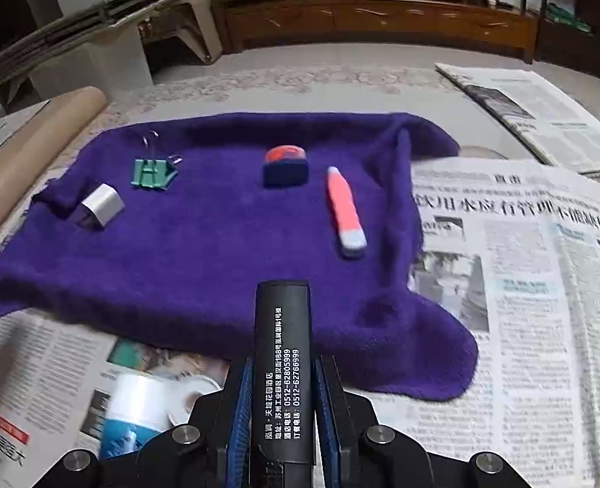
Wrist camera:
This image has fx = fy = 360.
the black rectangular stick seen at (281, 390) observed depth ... 10.5 centimetres
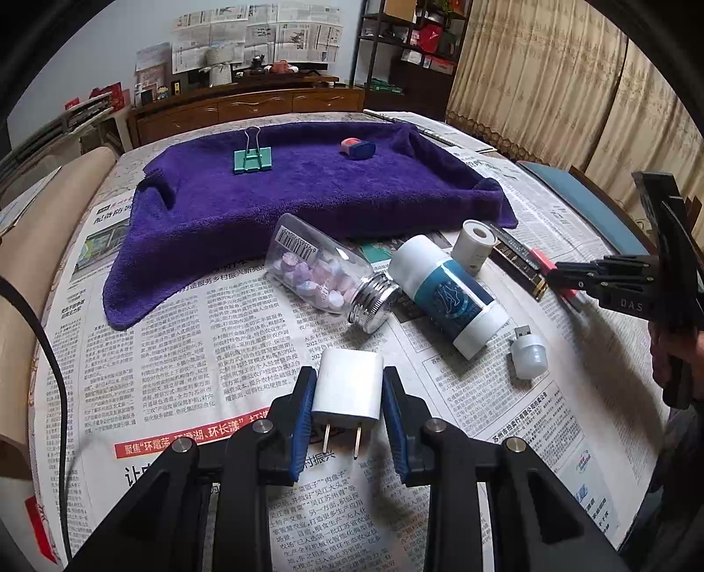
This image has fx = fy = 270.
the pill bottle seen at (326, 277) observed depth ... 14.0 centimetres
